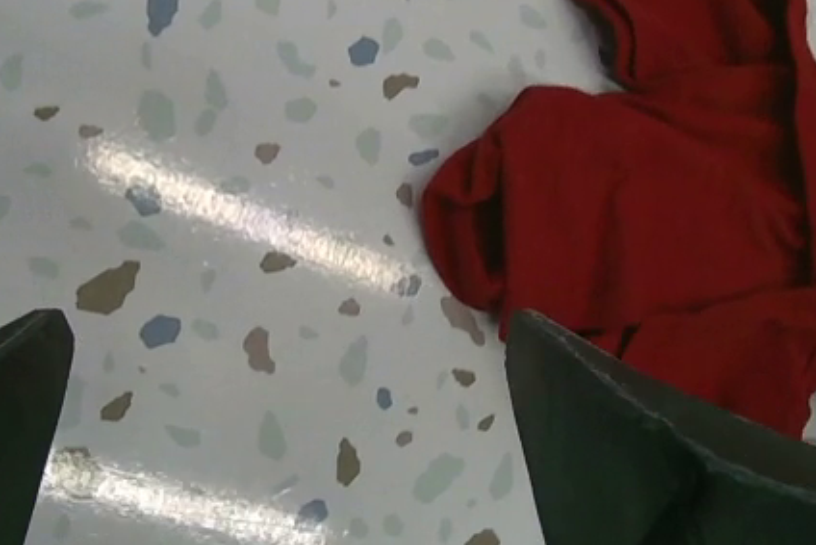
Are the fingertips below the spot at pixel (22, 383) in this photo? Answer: Nope.
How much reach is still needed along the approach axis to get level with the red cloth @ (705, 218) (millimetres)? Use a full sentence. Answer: Looking down the gripper's axis, the fingertips are behind the red cloth @ (705, 218) by 147mm.
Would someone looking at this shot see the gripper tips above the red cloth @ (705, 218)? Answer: Nope.
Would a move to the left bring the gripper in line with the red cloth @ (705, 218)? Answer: Nope.
